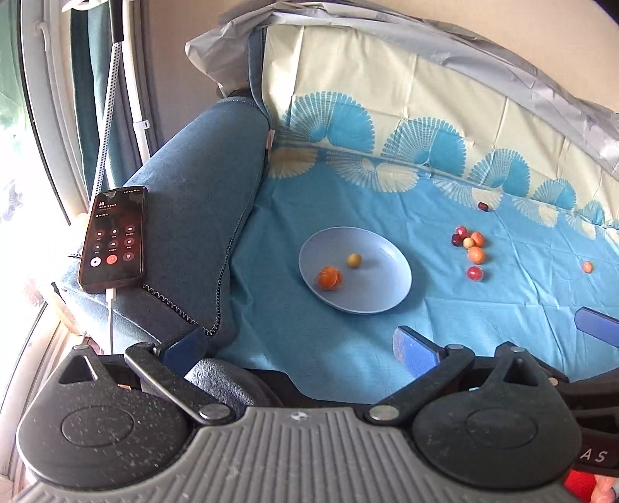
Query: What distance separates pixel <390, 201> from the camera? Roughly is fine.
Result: The depth is 68 cm.
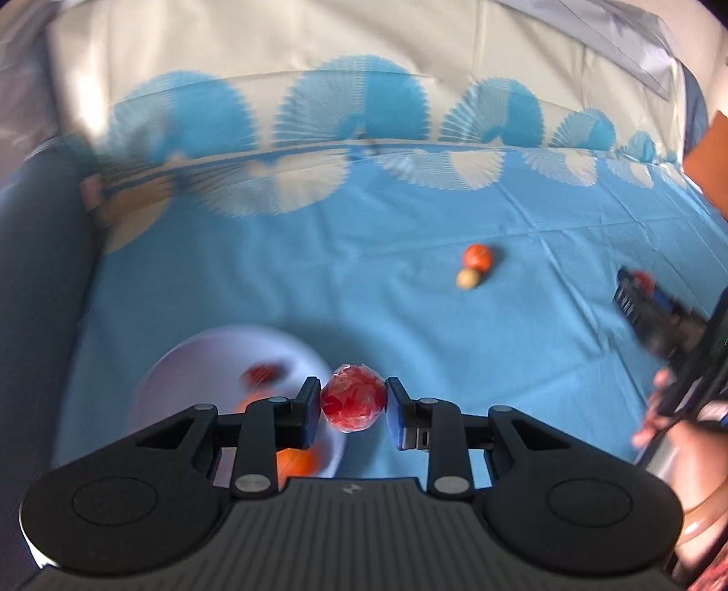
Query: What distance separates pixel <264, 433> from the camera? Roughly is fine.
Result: The depth is 8 cm.
